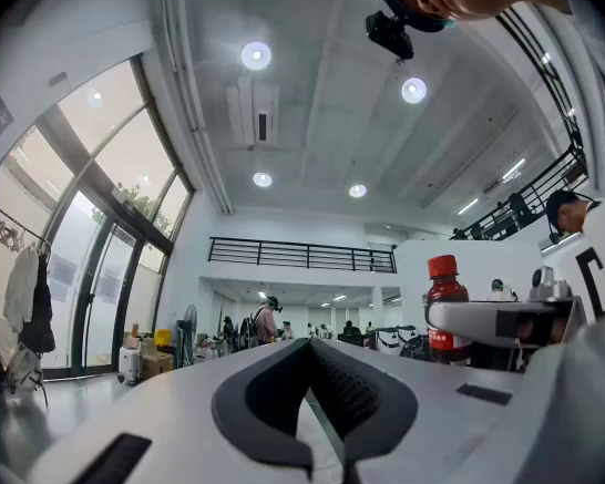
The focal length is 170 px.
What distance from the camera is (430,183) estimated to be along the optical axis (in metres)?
5.31

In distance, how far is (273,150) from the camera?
479.1cm

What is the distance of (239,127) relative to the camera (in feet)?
11.04

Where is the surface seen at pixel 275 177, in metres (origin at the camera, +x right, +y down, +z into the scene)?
(-0.948, -2.259, 5.724)

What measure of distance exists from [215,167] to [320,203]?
3.58 m

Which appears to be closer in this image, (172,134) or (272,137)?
(172,134)

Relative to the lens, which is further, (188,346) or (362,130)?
(362,130)

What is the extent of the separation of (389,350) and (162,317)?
214.02 inches

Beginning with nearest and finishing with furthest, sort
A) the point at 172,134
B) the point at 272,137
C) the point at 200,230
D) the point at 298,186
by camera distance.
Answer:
the point at 172,134, the point at 272,137, the point at 200,230, the point at 298,186

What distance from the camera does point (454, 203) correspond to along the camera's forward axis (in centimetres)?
575.7

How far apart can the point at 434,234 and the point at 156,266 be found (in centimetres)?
978.8

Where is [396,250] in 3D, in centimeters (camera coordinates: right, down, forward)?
(322.7, 26.4, 532.6)

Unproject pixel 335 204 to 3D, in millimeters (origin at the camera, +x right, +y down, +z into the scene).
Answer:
(1188, -1393, 6056)

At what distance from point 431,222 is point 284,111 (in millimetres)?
7178

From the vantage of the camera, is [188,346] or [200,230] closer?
[188,346]

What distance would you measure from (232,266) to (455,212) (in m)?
9.56

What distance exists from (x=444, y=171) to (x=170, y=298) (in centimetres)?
889.5

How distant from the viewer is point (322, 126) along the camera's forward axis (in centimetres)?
417.1

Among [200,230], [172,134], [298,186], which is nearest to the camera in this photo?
[172,134]

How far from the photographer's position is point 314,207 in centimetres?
586.5

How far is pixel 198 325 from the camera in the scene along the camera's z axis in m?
4.09

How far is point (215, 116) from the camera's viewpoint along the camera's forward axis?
11.759ft

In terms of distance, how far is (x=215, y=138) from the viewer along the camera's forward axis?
4156 millimetres
